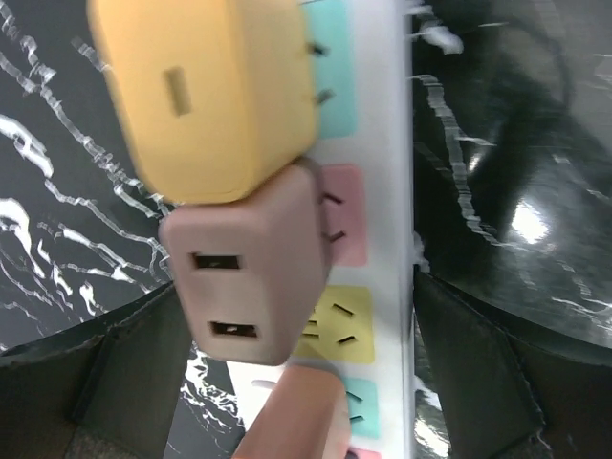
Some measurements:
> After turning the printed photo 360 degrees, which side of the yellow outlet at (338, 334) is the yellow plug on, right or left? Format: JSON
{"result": "left"}
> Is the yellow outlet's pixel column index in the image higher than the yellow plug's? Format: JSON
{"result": "yes"}
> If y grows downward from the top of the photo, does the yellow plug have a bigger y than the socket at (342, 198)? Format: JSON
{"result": "no"}
